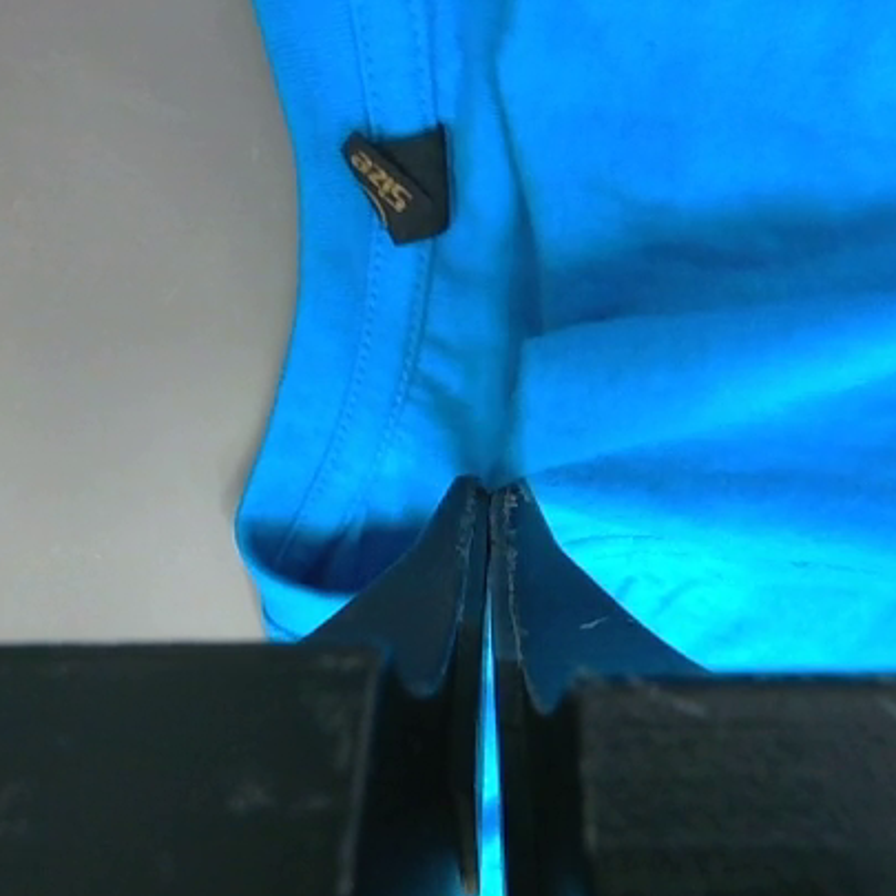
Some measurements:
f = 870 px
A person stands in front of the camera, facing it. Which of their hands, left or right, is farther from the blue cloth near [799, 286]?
right
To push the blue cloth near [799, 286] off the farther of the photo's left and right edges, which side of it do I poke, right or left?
right
